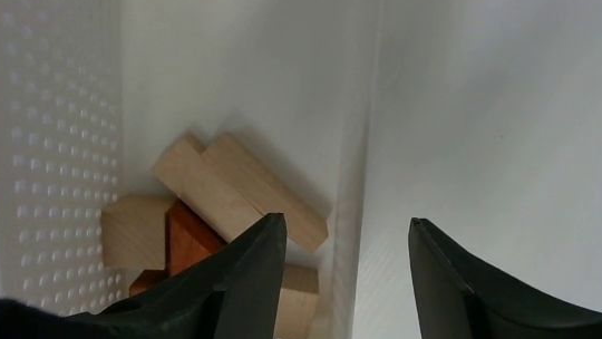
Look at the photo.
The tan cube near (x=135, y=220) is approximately 3 centimetres in width.
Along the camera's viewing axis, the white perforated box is 22 centimetres out.
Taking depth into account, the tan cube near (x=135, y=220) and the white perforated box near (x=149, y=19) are 10 centimetres apart.
